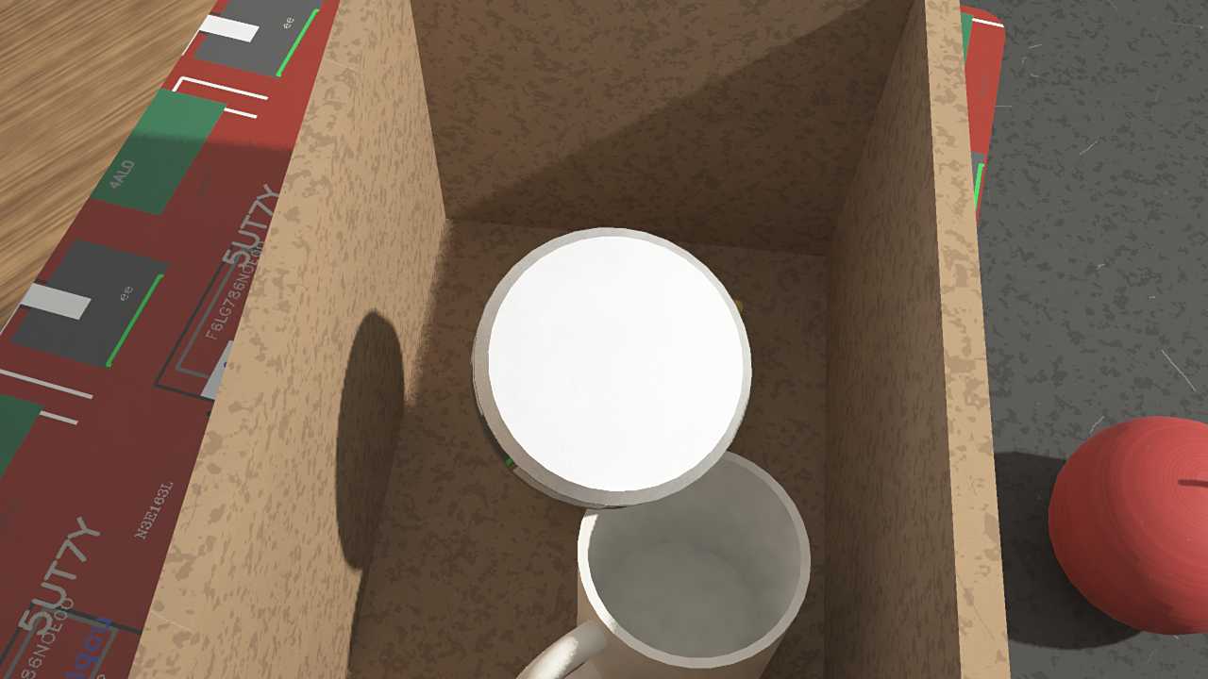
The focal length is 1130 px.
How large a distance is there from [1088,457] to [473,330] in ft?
0.833

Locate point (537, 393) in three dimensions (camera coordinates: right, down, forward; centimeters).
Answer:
(-1.9, 1.6, 33.0)

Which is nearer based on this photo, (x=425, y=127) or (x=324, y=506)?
(x=324, y=506)

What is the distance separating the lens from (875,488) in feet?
1.211

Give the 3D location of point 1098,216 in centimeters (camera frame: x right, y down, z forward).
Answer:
(23.7, -5.9, 54.1)

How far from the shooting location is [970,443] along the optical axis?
0.950ft

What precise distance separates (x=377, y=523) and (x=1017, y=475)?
0.264 m

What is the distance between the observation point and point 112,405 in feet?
1.566

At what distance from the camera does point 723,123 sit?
450 millimetres

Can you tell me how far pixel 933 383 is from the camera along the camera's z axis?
310mm

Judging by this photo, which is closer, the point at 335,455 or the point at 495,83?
the point at 335,455

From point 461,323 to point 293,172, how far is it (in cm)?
17.7

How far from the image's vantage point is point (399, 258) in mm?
438

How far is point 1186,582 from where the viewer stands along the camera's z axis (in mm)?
386

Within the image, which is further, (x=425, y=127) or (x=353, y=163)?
(x=425, y=127)

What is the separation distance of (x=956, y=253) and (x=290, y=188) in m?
0.191

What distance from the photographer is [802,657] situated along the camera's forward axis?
42.8cm
